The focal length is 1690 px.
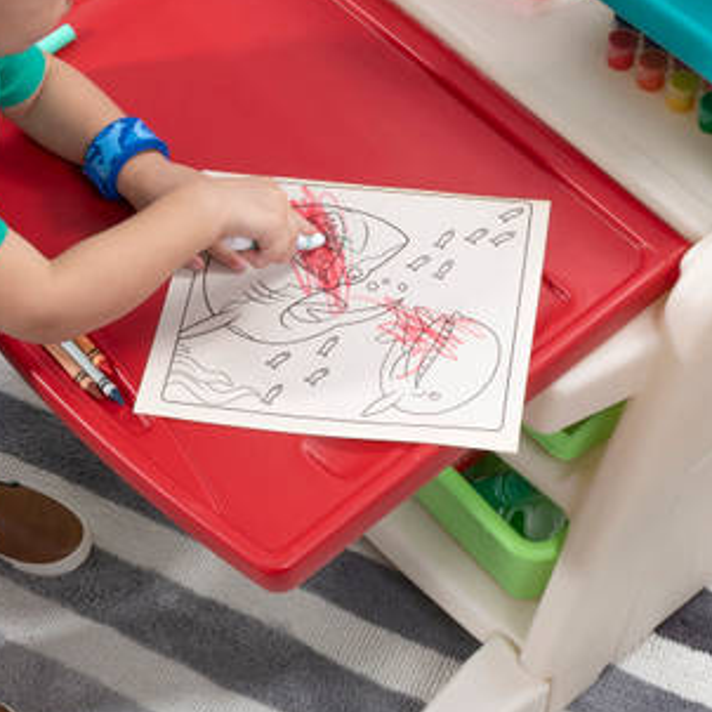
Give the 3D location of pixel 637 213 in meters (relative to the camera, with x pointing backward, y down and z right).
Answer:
(-1.07, -0.09, 0.18)

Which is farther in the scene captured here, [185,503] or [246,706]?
[246,706]

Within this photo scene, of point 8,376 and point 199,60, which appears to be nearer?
point 199,60

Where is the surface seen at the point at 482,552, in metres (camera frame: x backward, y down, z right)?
(-1.44, 0.16, 0.11)

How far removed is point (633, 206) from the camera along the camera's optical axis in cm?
108

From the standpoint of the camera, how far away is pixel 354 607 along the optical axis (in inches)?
60.5

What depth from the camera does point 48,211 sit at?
3.52 ft

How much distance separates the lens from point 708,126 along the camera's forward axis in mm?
1101

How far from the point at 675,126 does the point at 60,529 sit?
2.35ft

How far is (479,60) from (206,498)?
0.37 m

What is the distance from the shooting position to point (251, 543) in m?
0.93

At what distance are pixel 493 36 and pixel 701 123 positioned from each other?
0.50 feet

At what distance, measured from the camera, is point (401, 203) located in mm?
1072

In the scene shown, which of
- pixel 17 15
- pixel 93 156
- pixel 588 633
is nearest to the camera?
pixel 17 15

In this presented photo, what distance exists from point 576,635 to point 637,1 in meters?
0.56

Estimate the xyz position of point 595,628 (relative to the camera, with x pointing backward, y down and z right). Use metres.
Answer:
(-1.38, 0.22, 0.19)

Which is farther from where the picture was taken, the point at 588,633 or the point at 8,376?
the point at 8,376

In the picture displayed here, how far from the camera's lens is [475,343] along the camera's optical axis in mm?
1011

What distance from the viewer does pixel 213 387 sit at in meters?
0.99

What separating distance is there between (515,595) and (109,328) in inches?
21.1

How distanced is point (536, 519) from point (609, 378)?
15.1 inches

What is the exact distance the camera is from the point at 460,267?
1.04 metres

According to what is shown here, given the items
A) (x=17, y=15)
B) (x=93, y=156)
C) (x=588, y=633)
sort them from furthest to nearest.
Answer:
(x=588, y=633), (x=93, y=156), (x=17, y=15)
